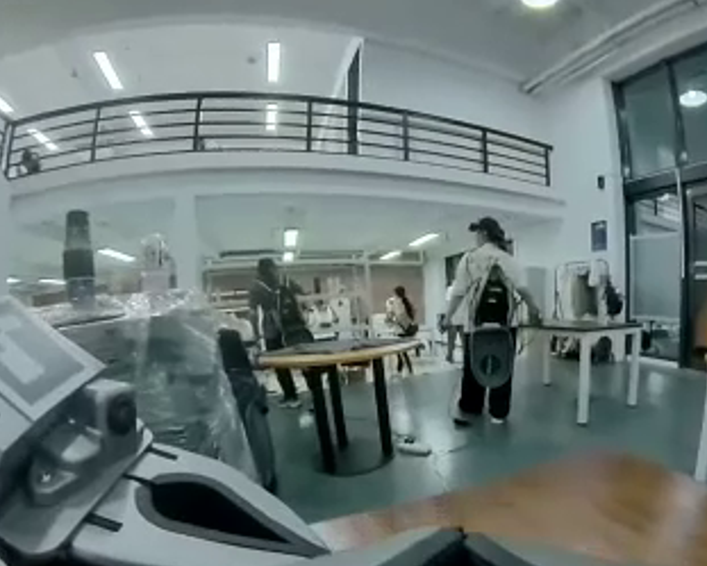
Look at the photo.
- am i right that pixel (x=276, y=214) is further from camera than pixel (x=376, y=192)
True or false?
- true
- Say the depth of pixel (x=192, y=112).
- approximately 4.1 m
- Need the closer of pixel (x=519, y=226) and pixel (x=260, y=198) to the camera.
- pixel (x=260, y=198)
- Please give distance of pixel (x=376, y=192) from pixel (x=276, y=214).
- approximately 1.4 m
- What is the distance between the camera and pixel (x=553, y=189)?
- approximately 4.3 m
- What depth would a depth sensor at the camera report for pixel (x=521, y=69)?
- approximately 4.4 m
